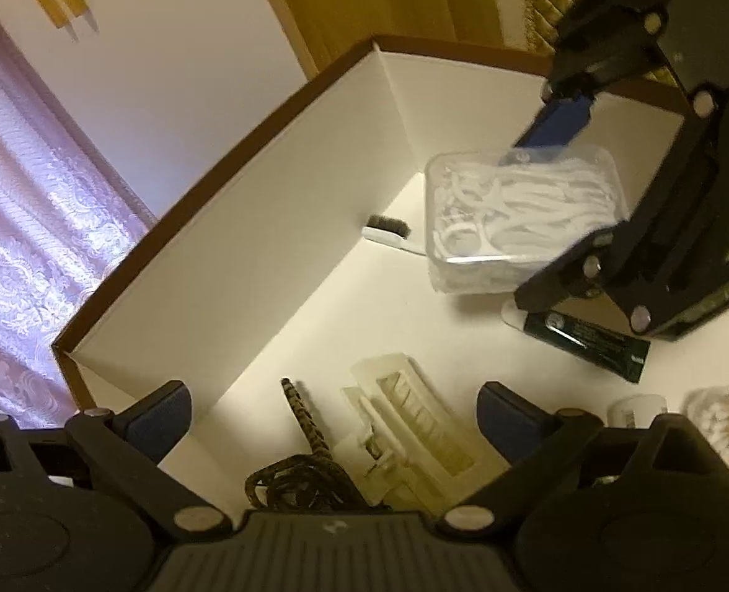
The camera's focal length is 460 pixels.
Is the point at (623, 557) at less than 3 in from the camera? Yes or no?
Yes.
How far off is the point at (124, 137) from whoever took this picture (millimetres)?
808
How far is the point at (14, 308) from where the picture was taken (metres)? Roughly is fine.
0.93
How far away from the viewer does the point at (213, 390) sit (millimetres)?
267
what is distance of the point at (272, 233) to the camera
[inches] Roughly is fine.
10
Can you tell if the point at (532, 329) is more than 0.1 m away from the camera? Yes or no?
Yes.
